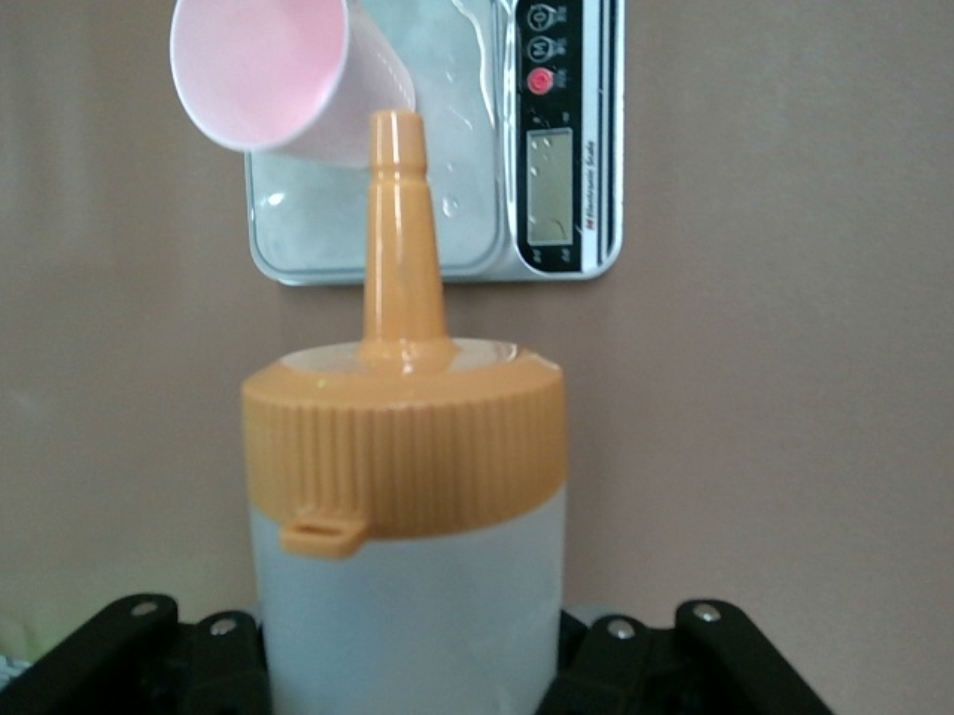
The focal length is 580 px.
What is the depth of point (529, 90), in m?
0.28
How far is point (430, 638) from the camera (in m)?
0.09
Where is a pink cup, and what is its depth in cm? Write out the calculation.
Pixel: (273, 75)
Edges: (175, 82), (410, 82)
Size in the image = 410 − 175 = 235 px
Real size ≈ 9.6 cm
Distance from the camera = focal length × real size / size in the image = 580 × 9.6 / 235 = 23.7 cm
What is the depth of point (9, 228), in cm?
41.8
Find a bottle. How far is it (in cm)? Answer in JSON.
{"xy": [406, 447], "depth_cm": 8.1}
